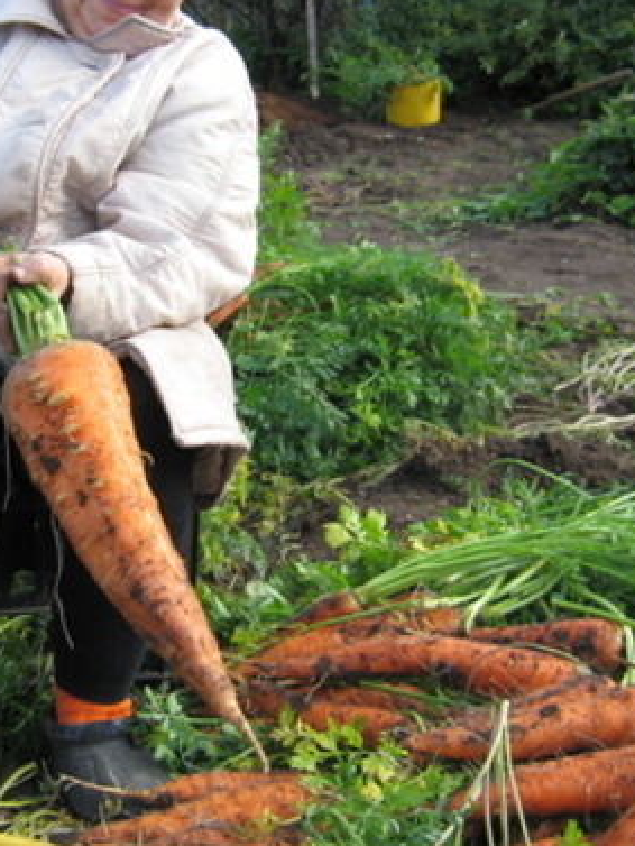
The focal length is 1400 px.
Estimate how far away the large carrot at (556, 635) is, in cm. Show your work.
Edge pixels: (472, 629), (621, 670)
Actual span ~ 24.3 cm
Span in pixels = sqrt((621 - 472)**2 + (670 - 629)**2) = 155 px
Distance from the camera = focal length * actual span / span in pixels = 1400 * 24.3 / 155 = 219.5 cm
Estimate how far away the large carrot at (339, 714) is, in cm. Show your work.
Edge pixels: (243, 688), (411, 726)
Actual span ~ 27.0 cm
Span in pixels = sqrt((411 - 243)**2 + (726 - 688)**2) = 172 px
Distance from the camera = focal length * actual span / span in pixels = 1400 * 27.0 / 172 = 219.8 cm
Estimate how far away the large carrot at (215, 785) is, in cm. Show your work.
Edge pixels: (146, 794), (300, 775)
Actual span ~ 22.1 cm
Span in pixels = sqrt((300 - 146)**2 + (794 - 775)**2) = 155 px
Distance from the camera = focal length * actual span / span in pixels = 1400 * 22.1 / 155 = 199.6 cm
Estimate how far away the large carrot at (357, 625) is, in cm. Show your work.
Edge pixels: (237, 665), (461, 619)
Actual span ~ 38.4 cm
Span in pixels = sqrt((461 - 237)**2 + (665 - 619)**2) = 229 px
Distance from the camera = focal length * actual span / span in pixels = 1400 * 38.4 / 229 = 234.8 cm
